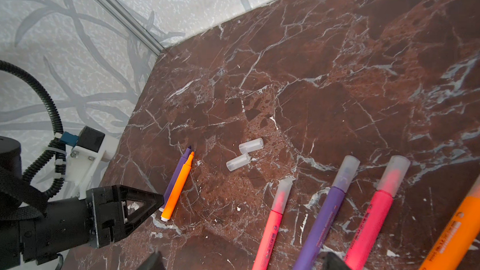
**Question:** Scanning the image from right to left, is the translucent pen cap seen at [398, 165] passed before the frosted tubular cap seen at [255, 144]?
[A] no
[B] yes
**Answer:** B

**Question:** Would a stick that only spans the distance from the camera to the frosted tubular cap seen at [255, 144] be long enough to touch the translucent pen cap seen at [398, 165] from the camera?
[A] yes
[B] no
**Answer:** A

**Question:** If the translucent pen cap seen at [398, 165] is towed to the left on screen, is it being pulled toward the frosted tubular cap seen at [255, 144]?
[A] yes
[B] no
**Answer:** A

